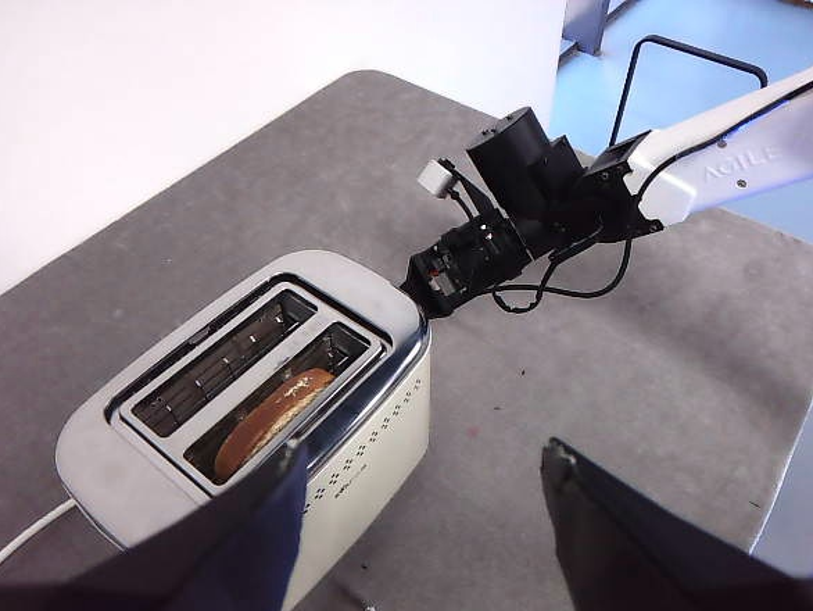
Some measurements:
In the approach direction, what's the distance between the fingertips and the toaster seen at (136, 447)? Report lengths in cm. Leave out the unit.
24.2
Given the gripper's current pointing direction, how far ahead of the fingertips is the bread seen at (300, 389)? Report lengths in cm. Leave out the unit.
28.2
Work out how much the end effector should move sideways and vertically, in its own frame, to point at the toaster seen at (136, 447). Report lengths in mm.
183 to the left, 135 down
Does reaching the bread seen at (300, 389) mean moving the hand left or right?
left
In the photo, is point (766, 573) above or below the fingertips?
below
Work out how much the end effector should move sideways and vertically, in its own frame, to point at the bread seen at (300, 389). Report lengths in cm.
8.7 to the left, 11.4 down
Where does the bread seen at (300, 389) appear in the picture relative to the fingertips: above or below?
above
